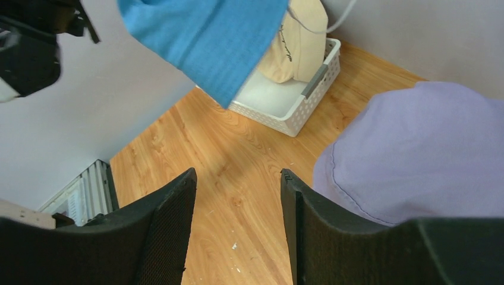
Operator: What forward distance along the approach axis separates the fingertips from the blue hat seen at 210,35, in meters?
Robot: about 0.113 m
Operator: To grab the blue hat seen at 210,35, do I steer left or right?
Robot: left
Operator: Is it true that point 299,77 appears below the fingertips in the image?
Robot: no
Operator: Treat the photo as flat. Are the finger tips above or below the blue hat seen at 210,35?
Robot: below
